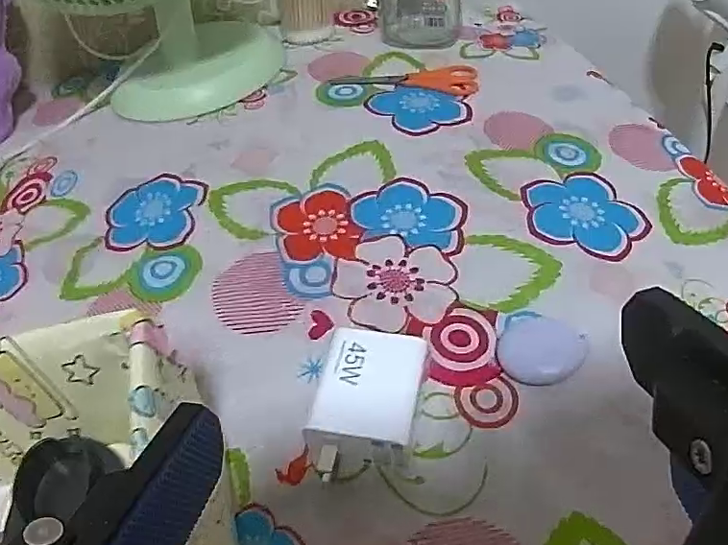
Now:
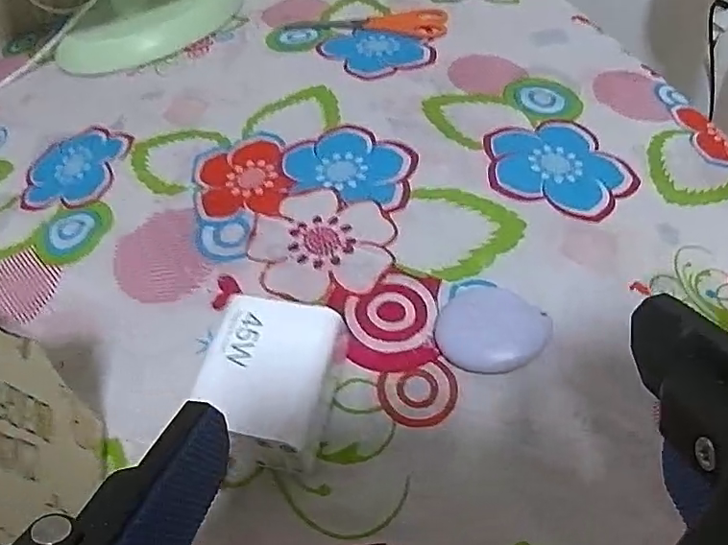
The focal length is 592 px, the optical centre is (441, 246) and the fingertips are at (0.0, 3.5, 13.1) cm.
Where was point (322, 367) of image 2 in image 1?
[417, 384]
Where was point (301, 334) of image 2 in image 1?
[399, 358]
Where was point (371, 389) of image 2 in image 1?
[449, 400]
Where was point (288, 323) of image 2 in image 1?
[387, 350]
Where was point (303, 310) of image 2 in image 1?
[394, 338]
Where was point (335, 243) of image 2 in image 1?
[407, 282]
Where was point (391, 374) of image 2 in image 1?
[464, 388]
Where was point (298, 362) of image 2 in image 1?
[398, 380]
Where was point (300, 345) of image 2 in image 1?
[399, 367]
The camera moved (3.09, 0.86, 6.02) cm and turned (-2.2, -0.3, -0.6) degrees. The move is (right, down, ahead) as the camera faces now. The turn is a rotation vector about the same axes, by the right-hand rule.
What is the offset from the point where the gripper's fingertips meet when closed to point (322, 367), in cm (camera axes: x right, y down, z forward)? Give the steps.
Match in image 1: (417, 384)
Lens distortion: small
Without the rotation = (417, 384) rotated by (2.2, 0.3, 0.6) degrees = (419, 360)
Shift in x = 419 − 322 = 97 px
Pixels from centre = 419 − 441 = -22 px
Depth = (focal length × move right − pixels from centre × move ahead) ÷ shift = (592 × 3.09 − (-22) × 6.02) ÷ 97 = (1829.28 − (-132.44)) ÷ 97 = 1961.72 ÷ 97 = 20.2 cm
Right of the camera ≈ -4.2 cm
Down from the camera ≈ 4.2 cm
From the fingertips = (right, down, depth) − fingertips = (-4.2, 4.2, 20.2) − (0.0, 3.5, 13.1) = (-4.2, 0.7, 7.1) cm
Between the fingers? no
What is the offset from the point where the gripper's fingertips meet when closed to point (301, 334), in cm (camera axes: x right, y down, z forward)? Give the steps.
Match in image 1: (399, 358)
Lens distortion: small
Without the rotation = (399, 358) rotated by (2.2, 0.3, 0.6) degrees = (401, 334)
Shift in x = 401 − 301 = 100 px
Pixels from centre = 401 − 441 = -40 px
Depth = (focal length × move right − pixels from centre × move ahead) ÷ shift = (592 × 3.09 − (-40) × 6.02) ÷ 100 = (1829.28 − (-240.8)) ÷ 100 = 2070.08 ÷ 100 = 20.7 cm
Right of the camera ≈ -5.1 cm
Down from the camera ≈ 3.2 cm
From the fingertips = (right, down, depth) − fingertips = (-5.1, 3.2, 20.7) − (0.0, 3.5, 13.1) = (-5.1, -0.3, 7.6) cm
Between the fingers? no
